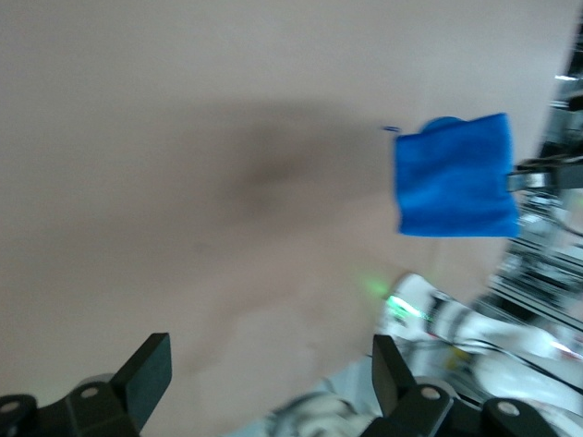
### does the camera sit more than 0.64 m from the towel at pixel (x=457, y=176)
no

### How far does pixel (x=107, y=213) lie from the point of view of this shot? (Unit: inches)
21.0 in

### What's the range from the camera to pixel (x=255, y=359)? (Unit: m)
0.827 m

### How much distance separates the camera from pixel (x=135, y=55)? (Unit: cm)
48.9 cm

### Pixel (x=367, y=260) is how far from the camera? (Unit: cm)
95.4 cm

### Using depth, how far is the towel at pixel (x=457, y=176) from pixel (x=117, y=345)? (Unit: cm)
59.9 cm

